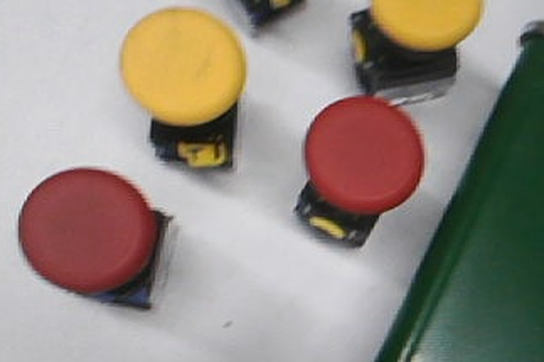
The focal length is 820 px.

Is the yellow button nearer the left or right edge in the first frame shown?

Left.

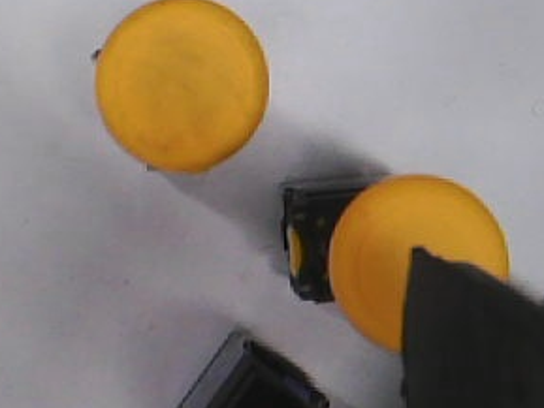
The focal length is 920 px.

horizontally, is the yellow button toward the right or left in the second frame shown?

Left.

